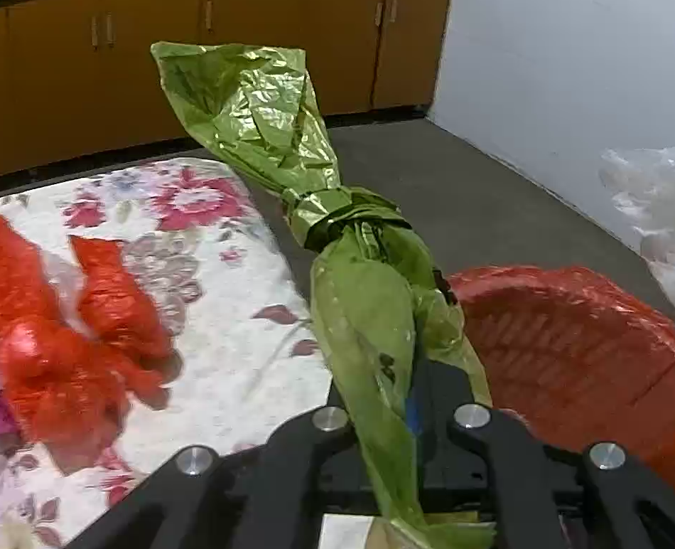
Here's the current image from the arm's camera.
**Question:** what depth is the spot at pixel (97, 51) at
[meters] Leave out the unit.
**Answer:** 1.246

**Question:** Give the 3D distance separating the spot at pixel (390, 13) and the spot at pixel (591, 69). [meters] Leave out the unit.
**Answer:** 0.907

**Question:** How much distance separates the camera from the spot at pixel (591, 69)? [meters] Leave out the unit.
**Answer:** 1.236

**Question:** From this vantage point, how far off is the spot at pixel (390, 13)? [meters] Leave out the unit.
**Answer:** 1.658

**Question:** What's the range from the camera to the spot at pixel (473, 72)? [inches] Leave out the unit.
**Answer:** 69.3

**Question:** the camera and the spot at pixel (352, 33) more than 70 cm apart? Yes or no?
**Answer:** Yes.

